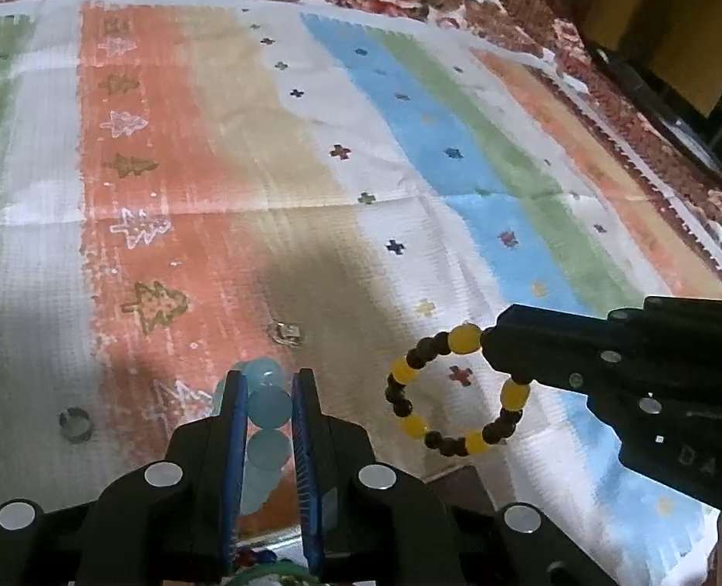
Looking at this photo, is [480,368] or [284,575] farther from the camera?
[480,368]

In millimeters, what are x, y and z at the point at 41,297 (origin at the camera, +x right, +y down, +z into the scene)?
(-192, 4, 240)

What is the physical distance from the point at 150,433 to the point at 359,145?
1.100 feet

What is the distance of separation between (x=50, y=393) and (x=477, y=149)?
0.500m

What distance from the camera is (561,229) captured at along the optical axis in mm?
506

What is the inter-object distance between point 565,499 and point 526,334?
0.660ft

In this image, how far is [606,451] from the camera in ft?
1.078

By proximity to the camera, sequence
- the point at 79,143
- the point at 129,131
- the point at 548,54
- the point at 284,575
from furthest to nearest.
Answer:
1. the point at 548,54
2. the point at 129,131
3. the point at 79,143
4. the point at 284,575

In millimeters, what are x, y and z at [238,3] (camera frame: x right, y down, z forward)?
(-161, -422, 581)

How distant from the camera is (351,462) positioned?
0.285 ft

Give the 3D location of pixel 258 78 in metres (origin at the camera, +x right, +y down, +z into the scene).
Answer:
(-0.105, -0.235, 0.472)

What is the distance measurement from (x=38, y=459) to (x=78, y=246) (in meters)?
0.147

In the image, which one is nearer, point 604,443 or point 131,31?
point 604,443

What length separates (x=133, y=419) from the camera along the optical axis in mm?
225

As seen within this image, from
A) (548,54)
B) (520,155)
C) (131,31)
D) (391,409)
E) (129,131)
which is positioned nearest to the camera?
(391,409)

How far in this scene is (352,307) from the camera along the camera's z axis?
0.330 metres

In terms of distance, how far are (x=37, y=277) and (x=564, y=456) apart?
14.95 inches

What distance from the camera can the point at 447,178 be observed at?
46.8 cm

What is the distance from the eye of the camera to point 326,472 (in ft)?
0.269

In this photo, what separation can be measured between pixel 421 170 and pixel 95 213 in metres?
0.307

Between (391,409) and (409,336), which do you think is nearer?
(391,409)

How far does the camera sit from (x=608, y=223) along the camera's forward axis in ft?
1.868

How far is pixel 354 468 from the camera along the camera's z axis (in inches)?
3.37
